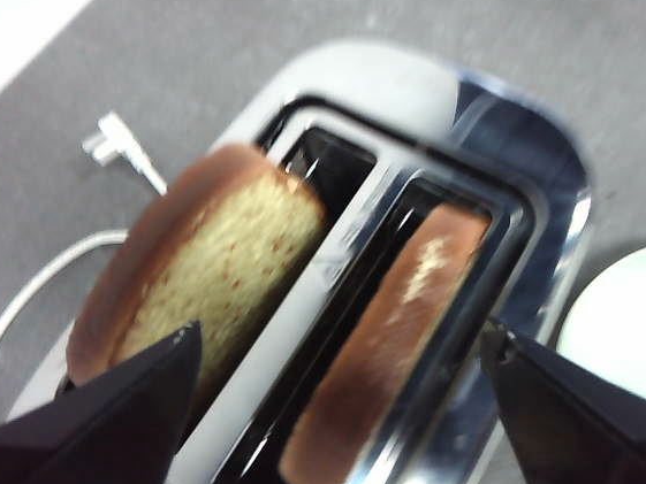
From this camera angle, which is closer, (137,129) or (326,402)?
(326,402)

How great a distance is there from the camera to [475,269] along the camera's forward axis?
19.2 centimetres

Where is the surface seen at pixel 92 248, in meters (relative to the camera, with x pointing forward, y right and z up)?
(0.438, -0.188, -0.006)

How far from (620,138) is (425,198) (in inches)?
10.62

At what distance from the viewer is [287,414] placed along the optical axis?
0.631 ft

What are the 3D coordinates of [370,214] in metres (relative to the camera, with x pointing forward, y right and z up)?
(0.208, 0.019, 0.011)

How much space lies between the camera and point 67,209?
0.46m

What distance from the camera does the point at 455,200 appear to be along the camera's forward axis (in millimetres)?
205

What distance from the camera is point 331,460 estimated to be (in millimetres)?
143

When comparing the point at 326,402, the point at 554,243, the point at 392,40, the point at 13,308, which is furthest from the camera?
the point at 392,40

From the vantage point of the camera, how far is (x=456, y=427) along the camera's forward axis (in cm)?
17.5

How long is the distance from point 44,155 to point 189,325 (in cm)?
42.7

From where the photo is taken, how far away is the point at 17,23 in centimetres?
50.3

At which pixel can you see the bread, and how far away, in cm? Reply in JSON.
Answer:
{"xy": [382, 358], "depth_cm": 14.6}

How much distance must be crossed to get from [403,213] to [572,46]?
322 mm

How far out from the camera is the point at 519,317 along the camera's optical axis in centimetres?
18.3

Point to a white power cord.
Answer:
(35, 289)

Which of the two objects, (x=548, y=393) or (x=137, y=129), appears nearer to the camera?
(x=548, y=393)
